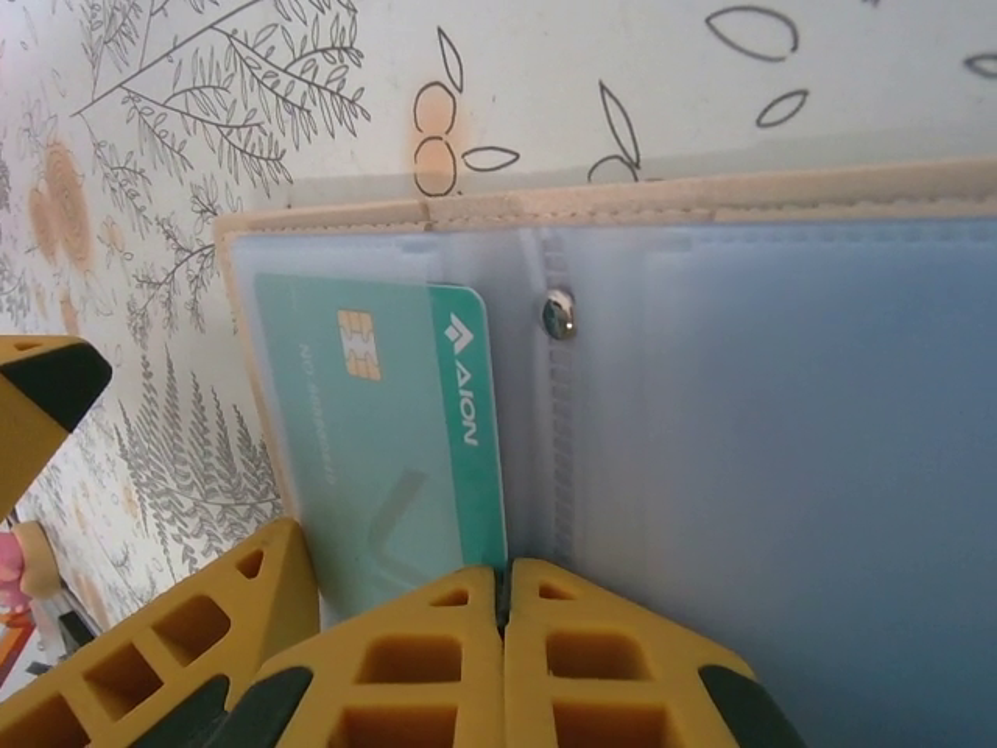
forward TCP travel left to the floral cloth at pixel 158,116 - 9.8 cm
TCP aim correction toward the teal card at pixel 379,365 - Left: 2.1 cm, up: 2.7 cm
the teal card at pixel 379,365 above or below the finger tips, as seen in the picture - Above
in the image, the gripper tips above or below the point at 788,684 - Above
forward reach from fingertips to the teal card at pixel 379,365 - 2.6 cm
